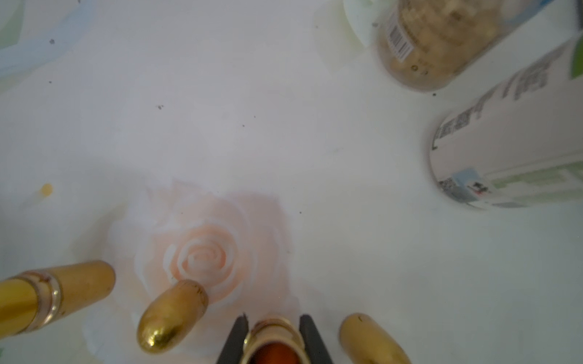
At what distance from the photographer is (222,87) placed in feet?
0.437

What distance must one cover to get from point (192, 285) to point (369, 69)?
0.140m

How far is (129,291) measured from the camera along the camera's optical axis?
11.3 centimetres

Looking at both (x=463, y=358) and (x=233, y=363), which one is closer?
(x=233, y=363)

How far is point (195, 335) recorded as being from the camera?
0.368 feet

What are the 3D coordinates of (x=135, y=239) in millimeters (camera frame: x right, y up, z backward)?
(-79, -27, -117)

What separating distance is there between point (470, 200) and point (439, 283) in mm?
41

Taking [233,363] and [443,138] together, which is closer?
[233,363]

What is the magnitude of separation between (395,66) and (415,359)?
0.137 m

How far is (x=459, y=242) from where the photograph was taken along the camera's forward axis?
13.0 cm

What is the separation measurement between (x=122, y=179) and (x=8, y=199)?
0.058 meters

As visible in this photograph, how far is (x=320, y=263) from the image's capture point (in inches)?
4.83

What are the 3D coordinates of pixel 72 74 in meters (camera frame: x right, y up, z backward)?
(-0.122, 0.056, -0.127)

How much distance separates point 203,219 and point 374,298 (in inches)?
3.64

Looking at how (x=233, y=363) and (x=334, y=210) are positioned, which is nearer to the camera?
(x=233, y=363)

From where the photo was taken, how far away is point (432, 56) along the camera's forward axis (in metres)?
0.119

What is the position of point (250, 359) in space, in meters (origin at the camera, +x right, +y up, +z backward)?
(-0.012, -0.047, -0.067)

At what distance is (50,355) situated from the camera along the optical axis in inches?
4.14

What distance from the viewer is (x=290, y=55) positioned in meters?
0.140

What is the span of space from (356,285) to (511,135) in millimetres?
83

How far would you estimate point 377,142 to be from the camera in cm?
13.5
